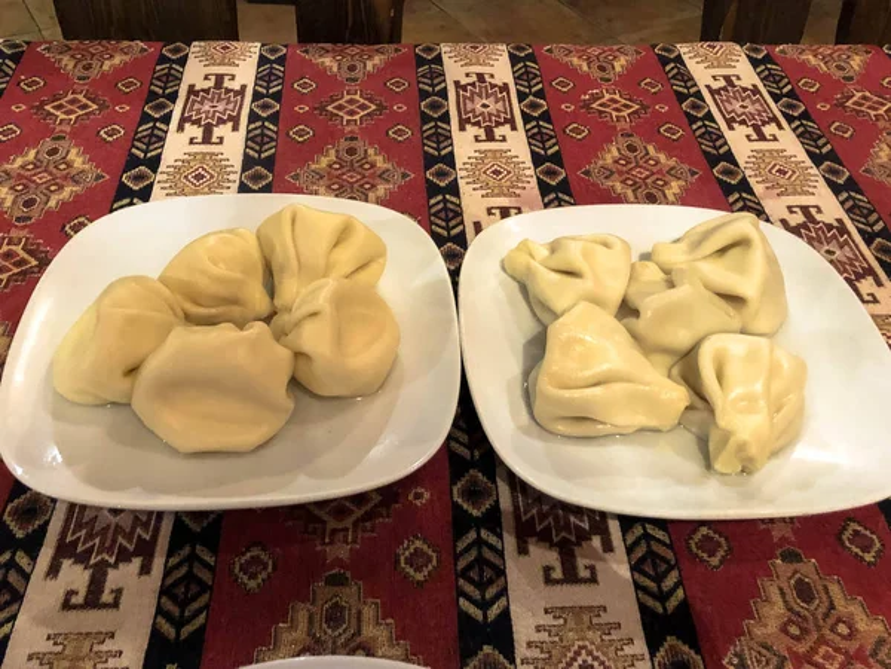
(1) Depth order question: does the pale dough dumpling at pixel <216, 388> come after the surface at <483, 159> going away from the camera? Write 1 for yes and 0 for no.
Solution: 0
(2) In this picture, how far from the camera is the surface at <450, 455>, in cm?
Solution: 62.3 cm.
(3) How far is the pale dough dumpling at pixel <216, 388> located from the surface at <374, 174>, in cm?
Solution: 25.9 cm.
